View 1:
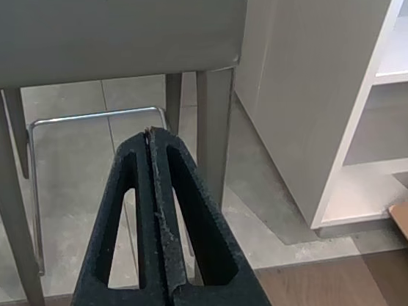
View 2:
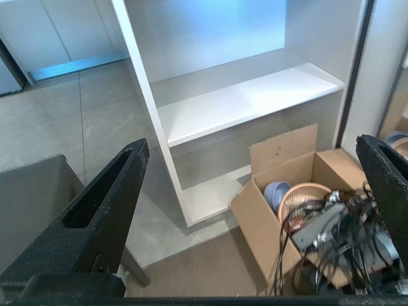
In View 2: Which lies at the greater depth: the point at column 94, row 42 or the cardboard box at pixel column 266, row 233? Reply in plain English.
The point at column 94, row 42, I'd say.
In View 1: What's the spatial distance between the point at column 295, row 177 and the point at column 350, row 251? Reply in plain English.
Roughly 0.206 m.
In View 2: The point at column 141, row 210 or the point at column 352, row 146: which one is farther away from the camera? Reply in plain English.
The point at column 141, row 210 is farther.
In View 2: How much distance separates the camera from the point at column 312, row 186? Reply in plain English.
Approximately 0.821 m.
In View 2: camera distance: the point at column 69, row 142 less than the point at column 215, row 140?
No.
